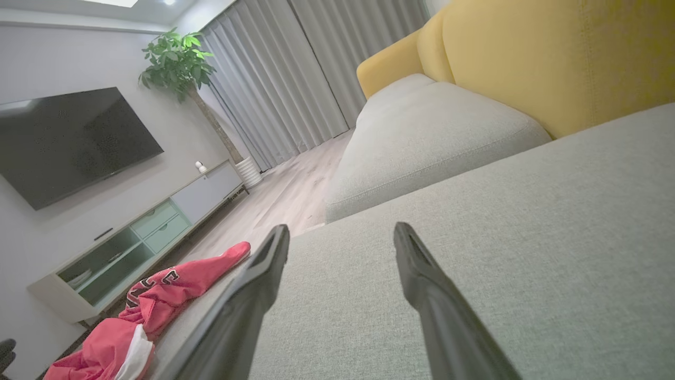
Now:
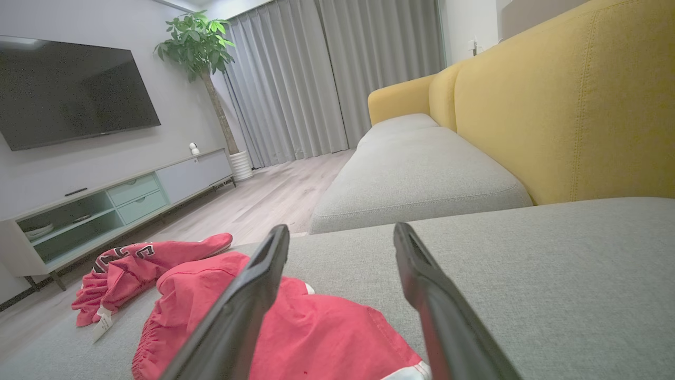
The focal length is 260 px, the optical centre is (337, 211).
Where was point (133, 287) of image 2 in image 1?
[167, 314]
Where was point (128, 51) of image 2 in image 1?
[115, 89]
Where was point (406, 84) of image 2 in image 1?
[392, 47]
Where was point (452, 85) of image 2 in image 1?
[440, 35]
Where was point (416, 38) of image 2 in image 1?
out of view
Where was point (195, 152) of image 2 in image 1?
[202, 169]
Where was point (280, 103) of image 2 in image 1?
[271, 101]
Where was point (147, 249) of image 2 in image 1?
[171, 274]
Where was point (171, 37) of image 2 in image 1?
[150, 63]
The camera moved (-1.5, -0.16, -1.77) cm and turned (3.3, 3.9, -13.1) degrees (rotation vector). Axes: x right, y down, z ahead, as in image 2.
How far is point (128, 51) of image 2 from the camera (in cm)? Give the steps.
Match in image 1: (115, 89)
Lens distortion: too large to triangulate
Depth by eye ≈ 234.9 cm
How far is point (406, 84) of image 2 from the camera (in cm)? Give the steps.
Match in image 1: (392, 47)
Lens distortion: small
Without the rotation = (392, 47) rotated by (-3.3, -3.9, 13.1) degrees = (405, 83)
Parallax in x = 405 - 406 = -1 px, too small to triangulate
Depth by eye ≈ 263.1 cm
